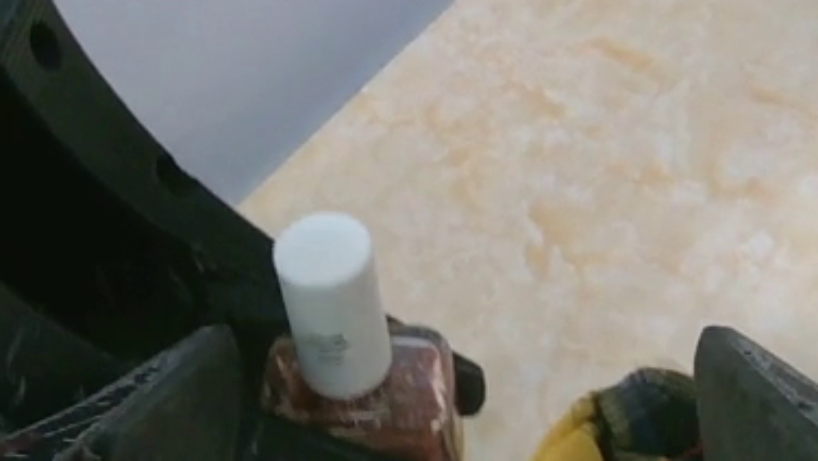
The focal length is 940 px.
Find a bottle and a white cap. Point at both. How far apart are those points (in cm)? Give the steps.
Bottle: at (360, 368), depth ≈ 15.9 cm
White cap: at (320, 248), depth ≈ 14.4 cm
Offset in the image plane ≈ 2.1 cm
Depth offset = 15.9 - 14.4 = 1.5 cm
Distance = √(offset in the image plane² + depth offset²) = √(2.1² + 1.5²) = 2.6 cm
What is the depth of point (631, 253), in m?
0.473
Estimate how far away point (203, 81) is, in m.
0.640
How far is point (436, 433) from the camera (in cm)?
17.0
